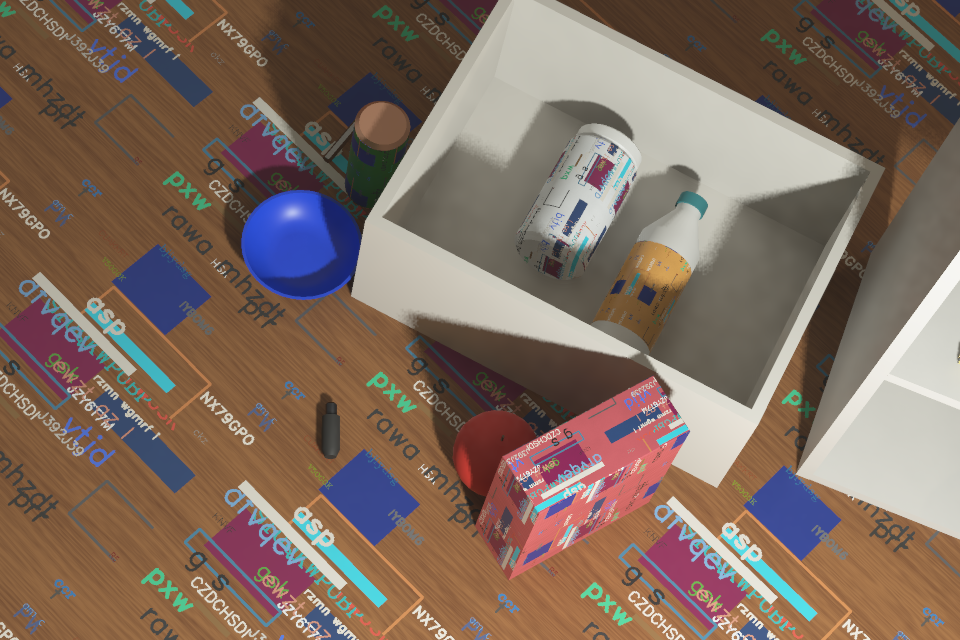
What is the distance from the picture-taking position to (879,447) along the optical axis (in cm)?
231.4

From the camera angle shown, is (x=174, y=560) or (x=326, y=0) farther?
(x=326, y=0)

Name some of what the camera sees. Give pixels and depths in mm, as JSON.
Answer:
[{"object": "plug", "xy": [330, 431], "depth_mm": 2245}]

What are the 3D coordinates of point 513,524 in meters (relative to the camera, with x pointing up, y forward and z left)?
(-0.183, 2.131, -0.030)

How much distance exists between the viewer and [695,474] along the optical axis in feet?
7.508

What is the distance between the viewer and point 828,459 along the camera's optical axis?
90.63 inches

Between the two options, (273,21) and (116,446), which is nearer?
(116,446)

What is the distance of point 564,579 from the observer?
7.332 feet

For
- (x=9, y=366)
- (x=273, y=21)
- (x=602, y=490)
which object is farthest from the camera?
(x=273, y=21)

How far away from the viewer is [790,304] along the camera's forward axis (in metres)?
2.375

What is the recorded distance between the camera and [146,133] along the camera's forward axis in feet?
7.755

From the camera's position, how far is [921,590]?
2.275 metres

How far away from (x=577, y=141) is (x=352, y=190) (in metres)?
0.227

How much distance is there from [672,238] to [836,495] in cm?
29.5

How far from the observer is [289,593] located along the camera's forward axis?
2196 millimetres

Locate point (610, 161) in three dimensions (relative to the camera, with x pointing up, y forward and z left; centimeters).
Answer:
(15.5, 232.9, -12.8)

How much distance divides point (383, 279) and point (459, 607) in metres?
0.317

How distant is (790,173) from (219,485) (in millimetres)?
630
